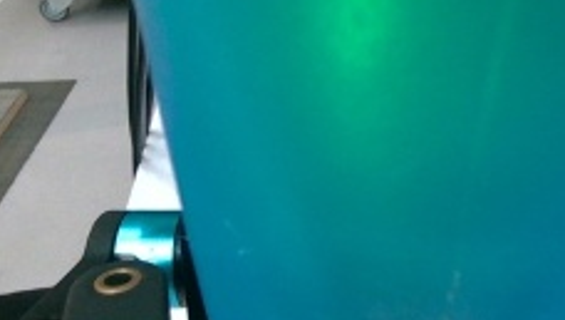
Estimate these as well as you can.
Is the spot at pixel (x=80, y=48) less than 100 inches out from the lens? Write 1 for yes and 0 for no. 1
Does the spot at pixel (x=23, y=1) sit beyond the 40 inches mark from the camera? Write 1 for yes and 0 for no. 1
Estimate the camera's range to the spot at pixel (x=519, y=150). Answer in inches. The depth is 1.7 inches.
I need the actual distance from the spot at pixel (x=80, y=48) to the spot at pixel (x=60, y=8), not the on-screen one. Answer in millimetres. My estimate is 231 millimetres.
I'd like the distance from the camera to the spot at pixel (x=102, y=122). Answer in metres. It's roughly 1.506 metres from the lens.
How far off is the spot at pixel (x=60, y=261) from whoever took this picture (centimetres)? I'd say 114.6 centimetres.
